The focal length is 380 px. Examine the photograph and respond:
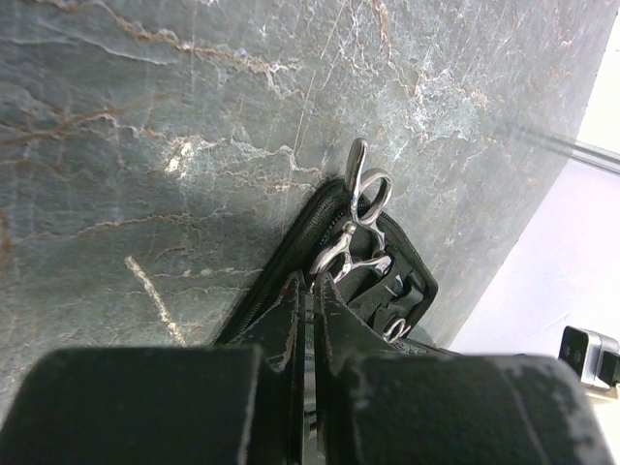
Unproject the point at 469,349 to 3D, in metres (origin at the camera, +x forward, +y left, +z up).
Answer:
(0.763, -0.310, -0.233)

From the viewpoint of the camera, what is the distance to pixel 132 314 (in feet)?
0.347

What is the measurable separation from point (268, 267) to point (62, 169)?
3.16 inches

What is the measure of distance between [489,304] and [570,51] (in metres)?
0.545

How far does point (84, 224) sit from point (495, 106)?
25.1 cm

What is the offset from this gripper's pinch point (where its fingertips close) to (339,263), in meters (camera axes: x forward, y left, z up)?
(0.015, -0.012, 0.006)

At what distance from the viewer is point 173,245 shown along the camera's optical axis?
105 millimetres

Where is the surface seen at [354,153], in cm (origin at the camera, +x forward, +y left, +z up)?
(13.9, -1.4, 2.9)

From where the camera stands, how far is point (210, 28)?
0.270 feet

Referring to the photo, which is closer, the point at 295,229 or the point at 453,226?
the point at 295,229

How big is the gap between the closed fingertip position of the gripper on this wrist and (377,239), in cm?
5.2

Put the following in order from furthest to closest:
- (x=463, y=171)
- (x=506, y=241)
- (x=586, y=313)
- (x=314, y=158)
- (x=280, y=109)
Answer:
(x=586, y=313), (x=506, y=241), (x=463, y=171), (x=314, y=158), (x=280, y=109)

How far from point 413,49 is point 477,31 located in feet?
0.184

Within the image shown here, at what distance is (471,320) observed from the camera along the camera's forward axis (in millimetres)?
771

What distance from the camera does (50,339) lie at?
0.091 metres

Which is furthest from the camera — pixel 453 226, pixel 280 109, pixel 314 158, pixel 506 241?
pixel 506 241

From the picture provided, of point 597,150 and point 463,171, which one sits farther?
point 597,150

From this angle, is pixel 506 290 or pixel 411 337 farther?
pixel 506 290

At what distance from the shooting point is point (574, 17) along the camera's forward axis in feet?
0.942

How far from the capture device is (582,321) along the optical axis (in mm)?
693

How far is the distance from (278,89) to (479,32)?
128 mm

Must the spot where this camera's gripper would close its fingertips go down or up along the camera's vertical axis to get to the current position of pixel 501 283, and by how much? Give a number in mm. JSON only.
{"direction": "down", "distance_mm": 81}

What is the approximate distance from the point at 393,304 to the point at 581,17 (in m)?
0.277

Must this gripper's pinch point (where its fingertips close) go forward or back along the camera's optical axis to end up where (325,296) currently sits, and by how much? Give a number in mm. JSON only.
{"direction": "back", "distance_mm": 35}

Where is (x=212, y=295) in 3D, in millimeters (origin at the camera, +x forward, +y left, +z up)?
(128, 35, -21)

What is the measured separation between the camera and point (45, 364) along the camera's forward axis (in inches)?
1.34

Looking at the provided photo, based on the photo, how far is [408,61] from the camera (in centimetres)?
14.6
